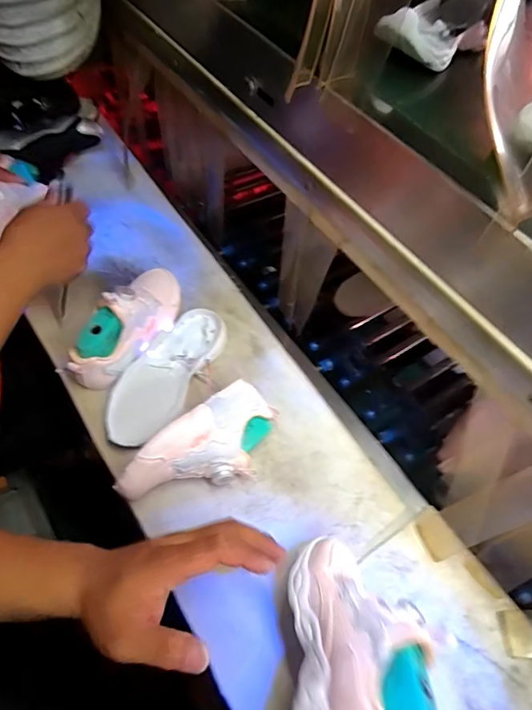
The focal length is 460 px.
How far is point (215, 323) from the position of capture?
62.3cm

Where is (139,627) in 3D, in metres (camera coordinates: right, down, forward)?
(-0.089, 0.192, 0.324)

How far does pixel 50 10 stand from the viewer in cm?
65.0

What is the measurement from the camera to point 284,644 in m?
0.441

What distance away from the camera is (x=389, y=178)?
60.9 cm

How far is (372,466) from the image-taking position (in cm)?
56.6

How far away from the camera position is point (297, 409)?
600 mm

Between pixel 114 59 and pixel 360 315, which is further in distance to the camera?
pixel 114 59

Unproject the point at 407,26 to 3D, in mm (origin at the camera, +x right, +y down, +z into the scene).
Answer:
(139, -323, 453)

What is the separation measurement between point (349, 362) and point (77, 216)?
0.430m

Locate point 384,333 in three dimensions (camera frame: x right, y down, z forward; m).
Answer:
(0.195, -0.035, 0.753)

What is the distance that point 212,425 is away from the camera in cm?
50.7

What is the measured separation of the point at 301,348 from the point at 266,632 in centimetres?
38.3

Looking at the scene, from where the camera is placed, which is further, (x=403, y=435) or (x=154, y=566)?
(x=403, y=435)

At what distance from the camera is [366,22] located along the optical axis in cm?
40.8

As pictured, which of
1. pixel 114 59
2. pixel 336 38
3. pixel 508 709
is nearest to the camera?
pixel 336 38

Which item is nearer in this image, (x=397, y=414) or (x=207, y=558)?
(x=207, y=558)

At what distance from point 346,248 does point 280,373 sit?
21.2 cm

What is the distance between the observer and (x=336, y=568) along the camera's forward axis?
420 millimetres

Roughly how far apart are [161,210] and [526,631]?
0.779 meters

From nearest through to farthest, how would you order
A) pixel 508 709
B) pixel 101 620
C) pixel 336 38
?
pixel 101 620
pixel 336 38
pixel 508 709

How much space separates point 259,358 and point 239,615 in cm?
31.7

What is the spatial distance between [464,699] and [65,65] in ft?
3.246
